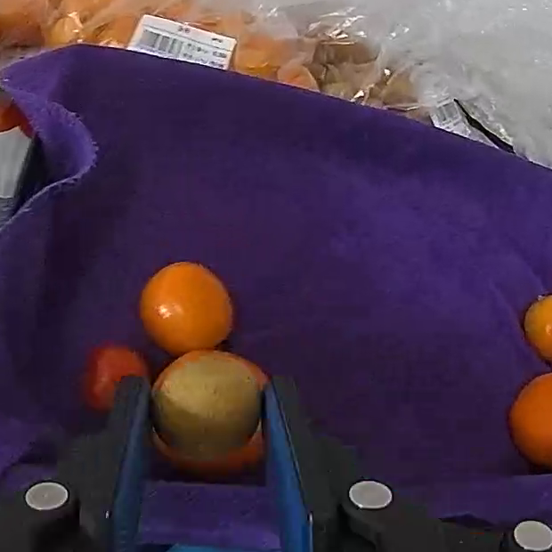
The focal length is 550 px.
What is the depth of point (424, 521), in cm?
6.9
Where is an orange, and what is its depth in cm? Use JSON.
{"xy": [186, 308], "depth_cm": 18.0}
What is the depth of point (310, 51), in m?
0.327
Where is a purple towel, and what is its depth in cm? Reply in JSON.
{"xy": [384, 251], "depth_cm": 26.0}
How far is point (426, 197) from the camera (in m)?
0.297
